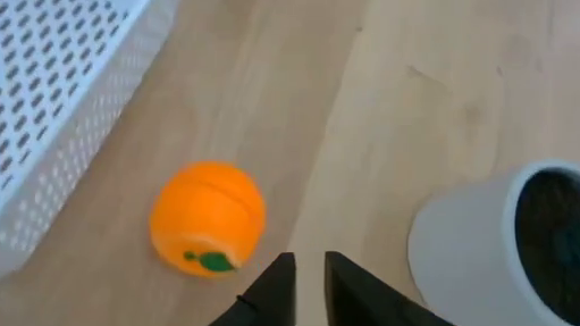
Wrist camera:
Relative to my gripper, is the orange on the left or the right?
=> To grasp the orange, the jaws have to slide left.
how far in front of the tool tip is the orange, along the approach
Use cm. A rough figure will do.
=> Looking down the gripper's axis, the fingertips are behind the orange by 5 cm.
